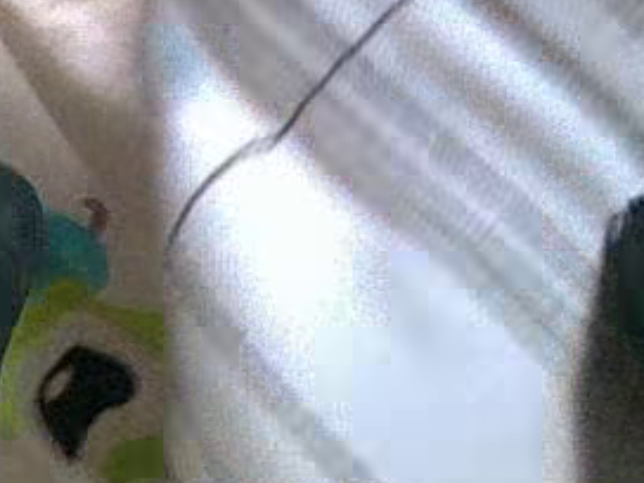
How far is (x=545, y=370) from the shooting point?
107 mm

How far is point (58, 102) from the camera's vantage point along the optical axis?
42.1 cm

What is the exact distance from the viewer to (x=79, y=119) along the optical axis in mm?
430

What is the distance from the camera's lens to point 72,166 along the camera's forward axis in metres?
0.45
